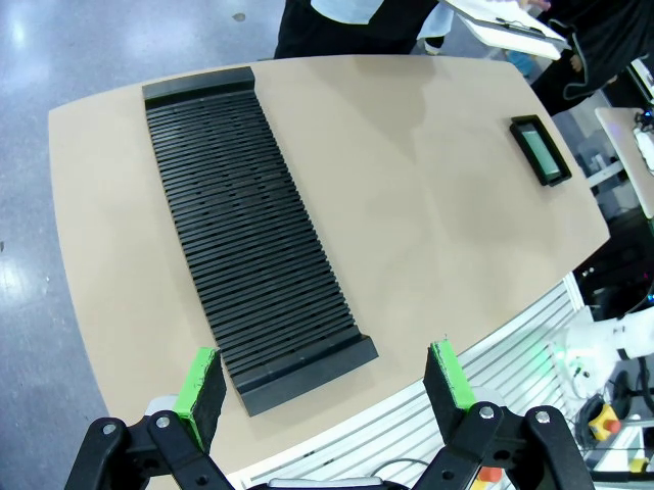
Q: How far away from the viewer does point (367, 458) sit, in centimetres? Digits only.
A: 59.4
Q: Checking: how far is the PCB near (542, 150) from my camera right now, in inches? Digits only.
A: 31.6
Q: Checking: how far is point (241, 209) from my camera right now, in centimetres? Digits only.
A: 48.4
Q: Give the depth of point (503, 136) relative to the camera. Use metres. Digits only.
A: 0.776
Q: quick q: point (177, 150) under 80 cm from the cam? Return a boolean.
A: True
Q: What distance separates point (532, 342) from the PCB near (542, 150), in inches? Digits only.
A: 19.0
